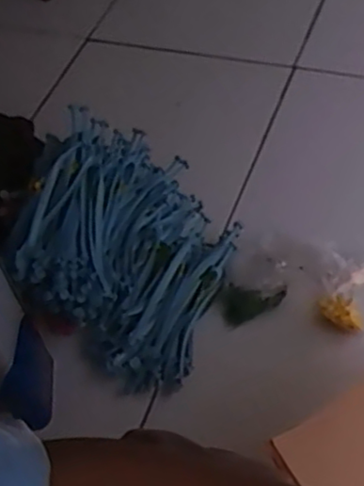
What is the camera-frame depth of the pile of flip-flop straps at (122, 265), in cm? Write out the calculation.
Opposite edges: (186, 161), (102, 362)
Physical size parallel to the image plane ≈ 27.6 cm
Size in the image = √((186 - 102)² + (362 - 161)²) = 218 px
Focal length ≈ 670 px
Distance = focal length × physical size / size in the image = 670 × 27.6 / 218 = 84.8 cm
